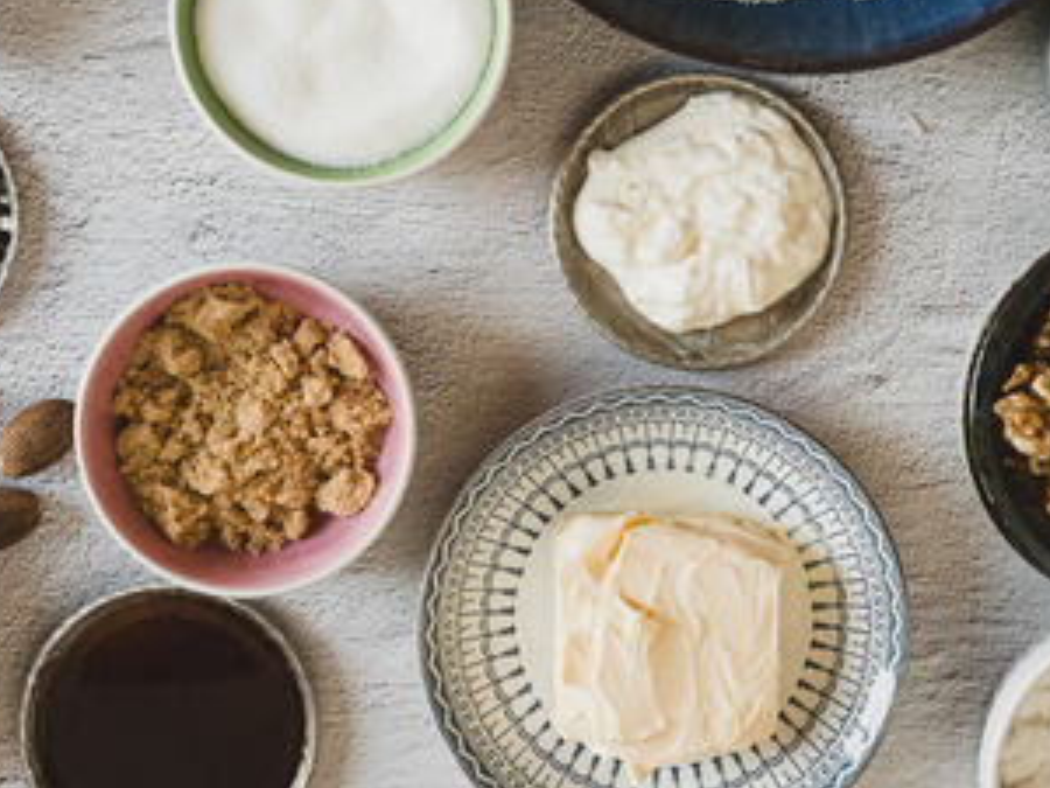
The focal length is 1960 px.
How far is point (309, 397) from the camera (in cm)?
55.2
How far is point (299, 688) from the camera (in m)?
0.573
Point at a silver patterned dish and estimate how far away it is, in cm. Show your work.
Location: (519, 628)
Opposite edges: (425, 600), (904, 653)
Size in the image = √((904 - 425)² + (653 - 600)²) = 482 px
Actual size ≈ 13.9 cm
Distance = focal length × actual size / size in the image = 1960 × 13.9 / 482 = 56.5 cm
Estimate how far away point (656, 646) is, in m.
0.544
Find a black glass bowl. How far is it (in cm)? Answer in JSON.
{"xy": [1016, 478], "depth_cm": 56.0}
